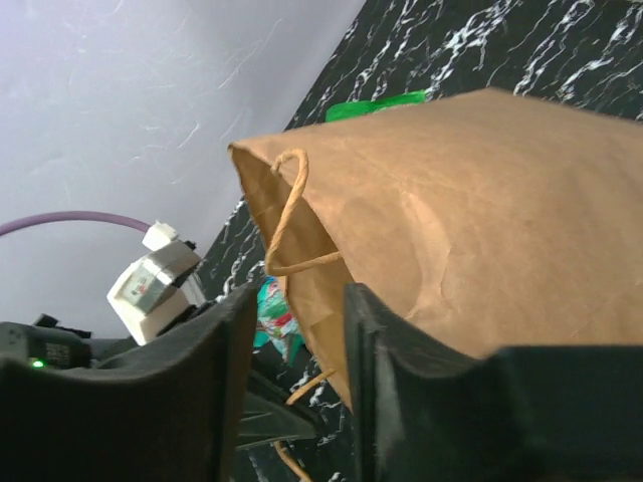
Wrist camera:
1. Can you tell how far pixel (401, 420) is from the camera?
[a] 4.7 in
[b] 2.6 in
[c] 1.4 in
[b] 2.6 in
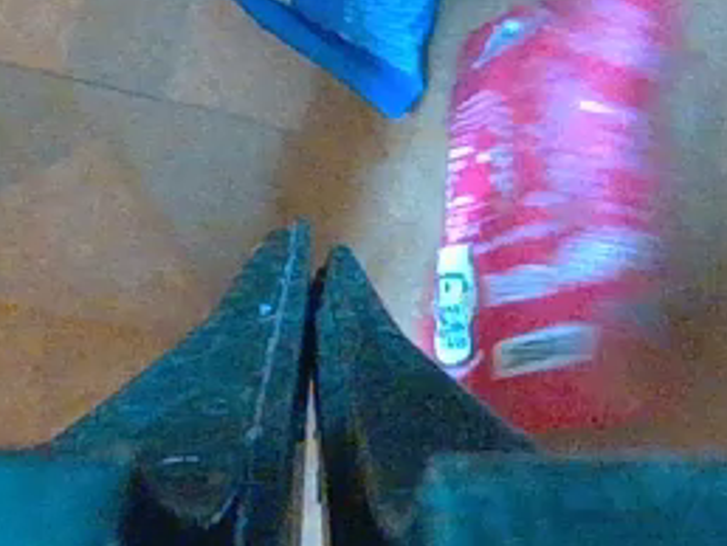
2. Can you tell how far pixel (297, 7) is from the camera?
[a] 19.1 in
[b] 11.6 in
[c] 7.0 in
[b] 11.6 in
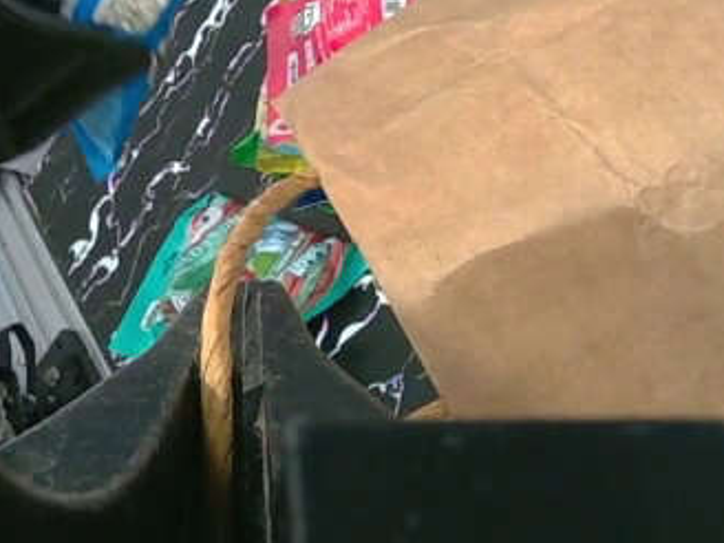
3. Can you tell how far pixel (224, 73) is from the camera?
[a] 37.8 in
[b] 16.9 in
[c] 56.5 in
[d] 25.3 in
[d] 25.3 in
